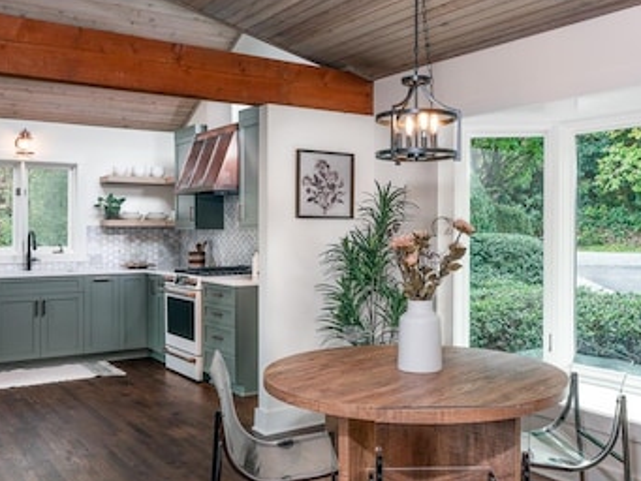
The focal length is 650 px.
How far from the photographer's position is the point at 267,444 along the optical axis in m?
2.64

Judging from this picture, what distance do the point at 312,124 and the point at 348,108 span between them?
1.08 ft

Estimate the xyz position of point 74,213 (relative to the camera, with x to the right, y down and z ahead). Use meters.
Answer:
(-2.62, -0.29, 7.08)

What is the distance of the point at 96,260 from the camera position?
719cm

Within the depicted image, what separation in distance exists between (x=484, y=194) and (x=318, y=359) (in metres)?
2.17

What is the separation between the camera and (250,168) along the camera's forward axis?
511 centimetres

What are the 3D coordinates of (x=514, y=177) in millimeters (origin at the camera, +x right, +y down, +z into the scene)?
(1301, -421, 4338)

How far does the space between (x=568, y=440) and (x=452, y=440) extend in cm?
63

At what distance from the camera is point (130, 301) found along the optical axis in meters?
6.79

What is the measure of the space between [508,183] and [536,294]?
0.76 m

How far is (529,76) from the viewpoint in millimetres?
3643

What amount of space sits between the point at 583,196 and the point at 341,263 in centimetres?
167

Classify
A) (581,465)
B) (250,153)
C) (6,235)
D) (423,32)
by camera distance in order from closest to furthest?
(581,465), (423,32), (250,153), (6,235)

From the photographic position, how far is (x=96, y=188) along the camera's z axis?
717 cm

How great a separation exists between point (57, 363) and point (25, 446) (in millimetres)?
2560

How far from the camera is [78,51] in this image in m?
3.71

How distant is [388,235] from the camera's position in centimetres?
455

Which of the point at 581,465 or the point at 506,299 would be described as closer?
the point at 581,465

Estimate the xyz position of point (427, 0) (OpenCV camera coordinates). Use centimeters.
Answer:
(60, -132, 360)

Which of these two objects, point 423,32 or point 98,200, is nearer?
point 423,32

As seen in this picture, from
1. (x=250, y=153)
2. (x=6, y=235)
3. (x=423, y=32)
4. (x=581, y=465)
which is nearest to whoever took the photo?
(x=581, y=465)

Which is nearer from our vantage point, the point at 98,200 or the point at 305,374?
the point at 305,374

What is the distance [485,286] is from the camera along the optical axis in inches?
172
